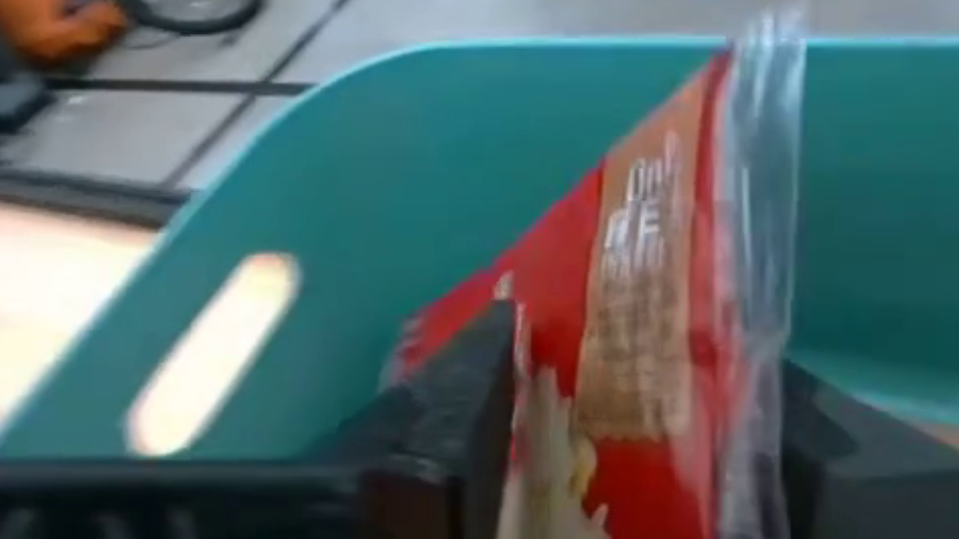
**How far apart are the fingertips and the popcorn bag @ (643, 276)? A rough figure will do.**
32mm

